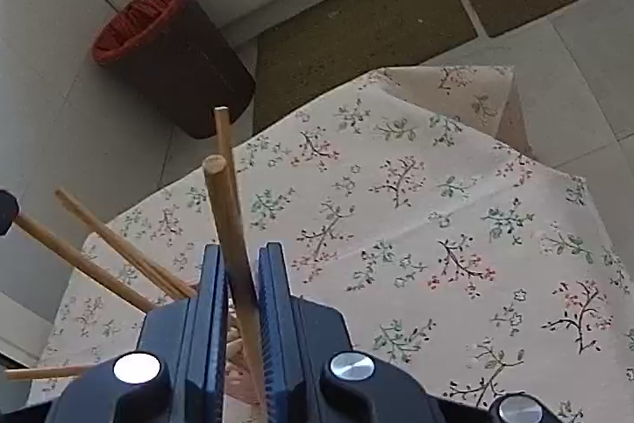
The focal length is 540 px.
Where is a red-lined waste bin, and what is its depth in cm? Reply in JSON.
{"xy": [160, 43], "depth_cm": 104.0}
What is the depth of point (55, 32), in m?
1.099
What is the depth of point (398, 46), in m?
1.017
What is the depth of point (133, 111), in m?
1.231
